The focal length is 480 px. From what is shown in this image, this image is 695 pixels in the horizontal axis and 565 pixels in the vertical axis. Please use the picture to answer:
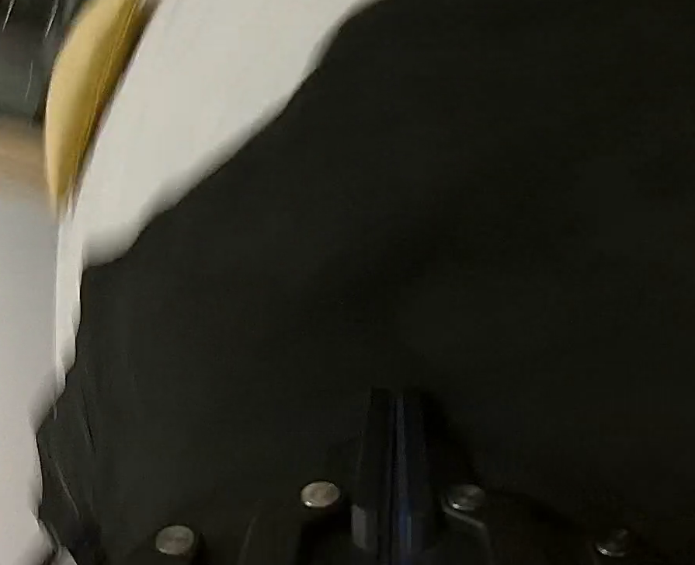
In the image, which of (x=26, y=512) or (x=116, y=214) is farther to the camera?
(x=26, y=512)

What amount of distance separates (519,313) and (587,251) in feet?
0.08

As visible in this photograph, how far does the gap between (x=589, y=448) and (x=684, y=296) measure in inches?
1.77

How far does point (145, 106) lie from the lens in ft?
1.61

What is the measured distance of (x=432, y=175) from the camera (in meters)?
0.14

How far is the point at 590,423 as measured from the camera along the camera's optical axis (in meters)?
0.11

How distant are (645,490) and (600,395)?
0.03 metres

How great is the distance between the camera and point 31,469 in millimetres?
1146

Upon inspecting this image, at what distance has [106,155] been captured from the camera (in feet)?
2.01

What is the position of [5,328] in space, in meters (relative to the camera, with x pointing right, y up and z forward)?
(-1.321, -0.173, 1.480)

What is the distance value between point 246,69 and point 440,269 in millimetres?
222

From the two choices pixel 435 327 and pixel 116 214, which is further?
pixel 116 214

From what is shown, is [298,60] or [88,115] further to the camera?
[88,115]

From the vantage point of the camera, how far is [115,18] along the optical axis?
1.967 feet

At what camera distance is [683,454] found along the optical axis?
3.47 inches

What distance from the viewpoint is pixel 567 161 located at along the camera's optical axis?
0.12 meters

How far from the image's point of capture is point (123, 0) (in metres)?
0.59

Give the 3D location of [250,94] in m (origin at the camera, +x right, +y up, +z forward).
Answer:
(-0.062, 0.115, 0.275)

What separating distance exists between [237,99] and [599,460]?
0.932 feet

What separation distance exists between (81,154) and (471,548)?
83.1cm

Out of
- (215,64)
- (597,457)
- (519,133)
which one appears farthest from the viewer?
(215,64)

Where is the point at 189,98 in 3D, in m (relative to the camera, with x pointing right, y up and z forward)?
(-0.136, 0.154, 0.369)

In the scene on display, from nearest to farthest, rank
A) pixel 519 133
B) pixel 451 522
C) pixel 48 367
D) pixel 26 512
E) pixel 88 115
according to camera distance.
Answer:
pixel 451 522
pixel 519 133
pixel 88 115
pixel 26 512
pixel 48 367
